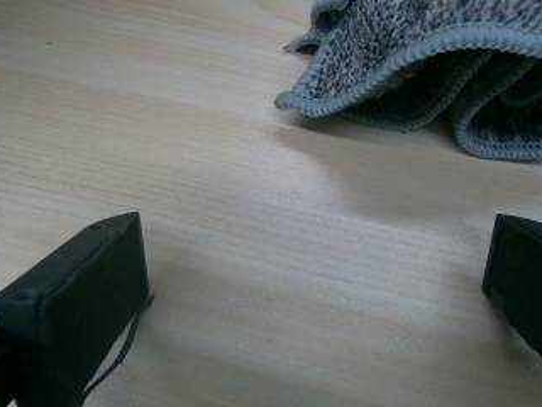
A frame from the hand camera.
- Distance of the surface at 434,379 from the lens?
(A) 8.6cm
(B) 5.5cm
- (A)
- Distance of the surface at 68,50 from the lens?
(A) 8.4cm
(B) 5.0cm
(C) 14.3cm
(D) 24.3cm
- (C)
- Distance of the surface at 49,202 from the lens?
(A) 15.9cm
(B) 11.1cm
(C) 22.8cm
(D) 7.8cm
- (B)
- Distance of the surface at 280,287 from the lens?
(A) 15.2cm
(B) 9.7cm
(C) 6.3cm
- (B)
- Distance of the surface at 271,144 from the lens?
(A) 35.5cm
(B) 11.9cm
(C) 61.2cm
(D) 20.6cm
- (B)
